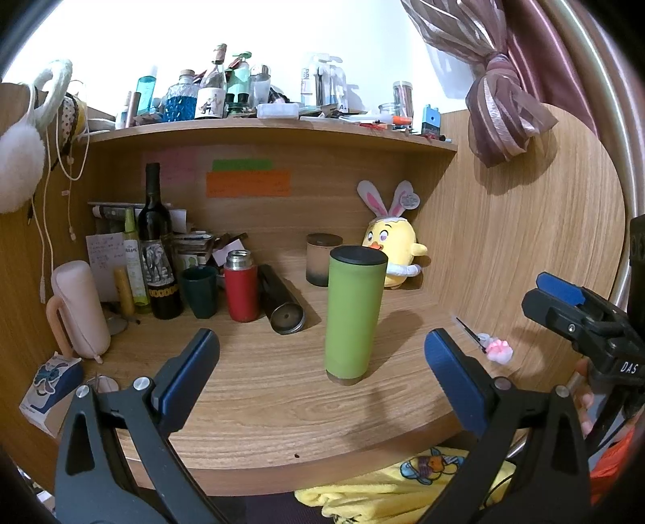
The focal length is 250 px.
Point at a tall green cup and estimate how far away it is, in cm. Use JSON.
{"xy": [352, 312], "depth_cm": 26.6}
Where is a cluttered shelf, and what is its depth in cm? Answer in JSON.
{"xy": [274, 129], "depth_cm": 36.3}
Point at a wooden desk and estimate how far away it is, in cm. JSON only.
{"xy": [262, 399], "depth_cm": 27.1}
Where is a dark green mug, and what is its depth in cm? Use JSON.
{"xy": [200, 292], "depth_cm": 40.4}
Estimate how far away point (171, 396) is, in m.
0.061
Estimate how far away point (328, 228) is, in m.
0.659
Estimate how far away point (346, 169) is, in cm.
61.3
